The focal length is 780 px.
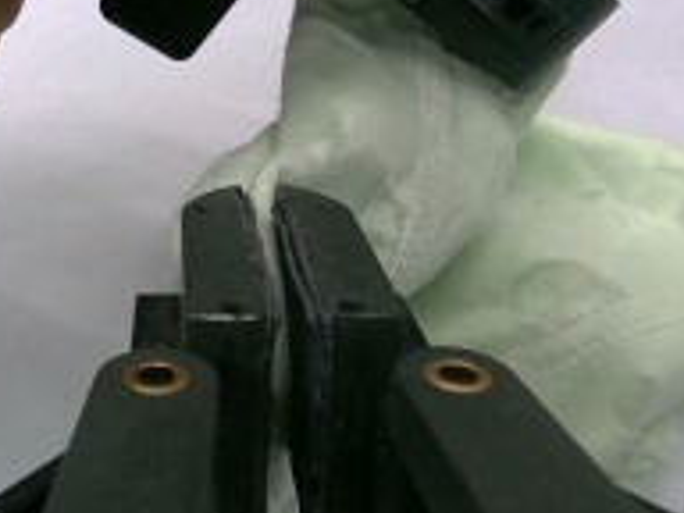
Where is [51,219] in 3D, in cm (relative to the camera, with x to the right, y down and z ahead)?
(-7.9, -1.0, 20.1)

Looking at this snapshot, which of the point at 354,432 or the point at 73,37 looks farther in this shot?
the point at 73,37

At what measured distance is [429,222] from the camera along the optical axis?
12.1 centimetres

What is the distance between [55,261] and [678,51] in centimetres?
17.9

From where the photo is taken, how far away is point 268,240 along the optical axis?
0.099 meters

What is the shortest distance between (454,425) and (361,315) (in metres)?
0.015

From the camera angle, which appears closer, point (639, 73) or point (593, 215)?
point (593, 215)

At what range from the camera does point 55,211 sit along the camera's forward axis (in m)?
0.203

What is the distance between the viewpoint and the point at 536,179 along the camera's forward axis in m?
0.186

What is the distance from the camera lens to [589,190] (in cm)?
18.1

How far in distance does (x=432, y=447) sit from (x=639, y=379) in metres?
0.091

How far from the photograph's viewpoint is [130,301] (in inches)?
7.19

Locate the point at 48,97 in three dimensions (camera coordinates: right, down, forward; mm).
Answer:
(-95, -51, 237)

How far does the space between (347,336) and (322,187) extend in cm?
3.9

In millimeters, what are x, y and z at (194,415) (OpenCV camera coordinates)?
(-12, 13, 64)

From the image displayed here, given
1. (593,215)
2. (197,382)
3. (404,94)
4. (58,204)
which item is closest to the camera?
(197,382)

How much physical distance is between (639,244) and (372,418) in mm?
108

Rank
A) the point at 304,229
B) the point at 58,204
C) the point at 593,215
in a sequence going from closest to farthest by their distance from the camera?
the point at 304,229
the point at 593,215
the point at 58,204

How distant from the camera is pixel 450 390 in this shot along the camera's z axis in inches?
2.77

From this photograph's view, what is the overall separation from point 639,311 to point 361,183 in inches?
2.36

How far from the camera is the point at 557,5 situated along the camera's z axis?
119 millimetres

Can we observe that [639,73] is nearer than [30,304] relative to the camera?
No

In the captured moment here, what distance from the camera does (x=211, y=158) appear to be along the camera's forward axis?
21.3 cm
